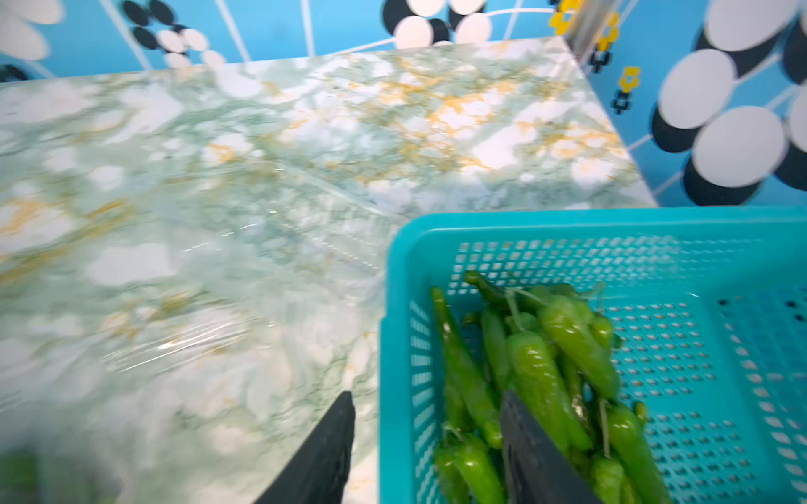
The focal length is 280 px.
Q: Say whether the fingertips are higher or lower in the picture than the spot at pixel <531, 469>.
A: higher
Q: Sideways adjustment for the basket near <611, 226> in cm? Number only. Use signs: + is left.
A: -13.1
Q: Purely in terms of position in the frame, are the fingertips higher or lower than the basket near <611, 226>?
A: lower
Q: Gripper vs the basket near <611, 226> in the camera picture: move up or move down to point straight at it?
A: up
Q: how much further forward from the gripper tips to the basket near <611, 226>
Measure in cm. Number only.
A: 11.8
